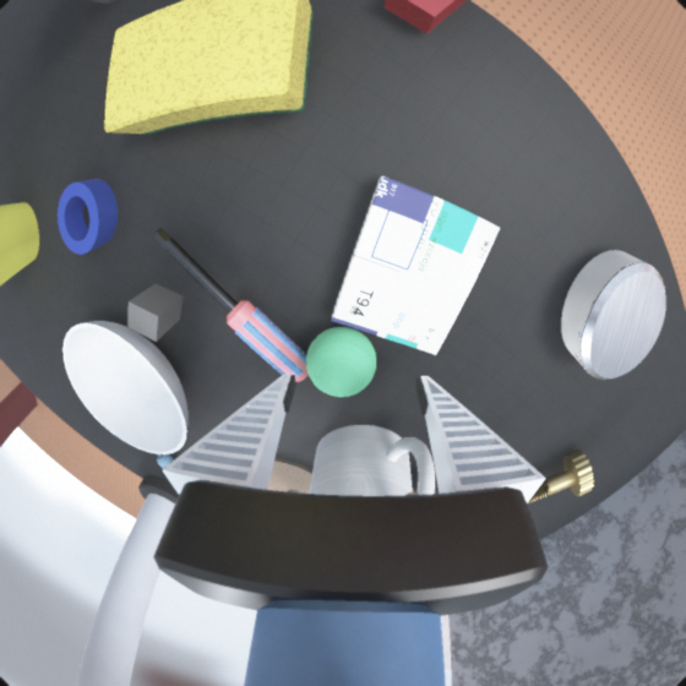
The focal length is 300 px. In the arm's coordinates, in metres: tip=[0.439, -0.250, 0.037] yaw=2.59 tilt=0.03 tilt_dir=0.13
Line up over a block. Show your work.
Block: pixel (154, 311)
Where the gripper would land: (356, 379)
Offset right in the image ≈ -0.119 m
Offset up in the image ≈ 0.033 m
Image right, in the arm's axes = (cos(yaw), sin(yaw)) = (cos(2.59), sin(2.59)) = (-0.852, 0.524)
Image up, in the arm's axes = (-sin(yaw), cos(yaw)) = (-0.524, -0.852)
Move = offset right × image right + offset up × image up = -0.119 × (-0.852, 0.524) + 0.033 × (-0.524, -0.852) = (0.084, -0.090) m
Target = tip + move = (0.439, -0.250) + (0.084, -0.090) = (0.523, -0.340) m
Length of the move = √(0.084² + (-0.090)²) = 0.123 m
Lined up before the move (within 0.02 m)? 0.123 ≥ 0.02, so no
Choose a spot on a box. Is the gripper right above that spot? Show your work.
Box: pixel (412, 266)
Where the gripper would land: (356, 379)
Offset right in the image ≈ 0.026 m
Offset up in the image ≈ 0.056 m
Image right, in the arm's axes = (cos(yaw), sin(yaw)) = (cos(2.59), sin(2.59)) = (-0.852, 0.524)
Image up, in the arm's axes = (-sin(yaw), cos(yaw)) = (-0.524, -0.852)
Move = offset right × image right + offset up × image up = 0.026 × (-0.852, 0.524) + 0.056 × (-0.524, -0.852) = (-0.051, -0.034) m
Target = tip + move = (0.439, -0.250) + (-0.051, -0.034) = (0.388, -0.284) m
Length of the move = √((-0.051)² + (-0.034)²) = 0.061 m
Lined up (within 0.02 m)? 0.061 ≥ 0.02, so no
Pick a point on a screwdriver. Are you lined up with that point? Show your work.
Screwdriver: pixel (244, 317)
Where the gripper would land: (356, 379)
Offset right in the image ≈ -0.064 m
Offset up in the image ≈ 0.024 m
Image right, in the arm's axes = (cos(yaw), sin(yaw)) = (cos(2.59), sin(2.59)) = (-0.852, 0.524)
Image up, in the arm's axes = (-sin(yaw), cos(yaw)) = (-0.524, -0.852)
Move = offset right × image right + offset up × image up = -0.064 × (-0.852, 0.524) + 0.024 × (-0.524, -0.852) = (0.042, -0.054) m
Target = tip + move = (0.439, -0.250) + (0.042, -0.054) = (0.481, -0.304) m
Length of the move = √(0.042² + (-0.054)²) = 0.068 m
Lined up (within 0.02 m)? 0.068 ≥ 0.02, so no
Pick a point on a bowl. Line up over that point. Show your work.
Bowl: pixel (128, 385)
Where the gripper would land: (356, 379)
Offset right in the image ≈ -0.207 m
Offset up in the image ≈ -0.051 m
Image right, in the arm's axes = (cos(yaw), sin(yaw)) = (cos(2.59), sin(2.59)) = (-0.852, 0.524)
Image up, in the arm's axes = (-sin(yaw), cos(yaw)) = (-0.524, -0.852)
Move = offset right × image right + offset up × image up = -0.207 × (-0.852, 0.524) + (-0.051) × (-0.524, -0.852) = (0.203, -0.065) m
Target = tip + move = (0.439, -0.250) + (0.203, -0.065) = (0.642, -0.315) m
Length of the move = √(0.203² + (-0.065)²) = 0.213 m
Lined up before the move (within 0.02 m)? 0.213 ≥ 0.02, so no
